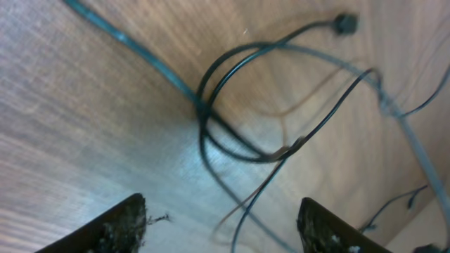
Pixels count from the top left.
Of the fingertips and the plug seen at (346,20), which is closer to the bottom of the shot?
the fingertips

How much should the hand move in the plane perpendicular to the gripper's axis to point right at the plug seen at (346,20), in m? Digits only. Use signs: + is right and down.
0.095, -0.069

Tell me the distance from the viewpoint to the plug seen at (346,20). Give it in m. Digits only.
0.177

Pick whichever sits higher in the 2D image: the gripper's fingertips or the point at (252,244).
the gripper's fingertips

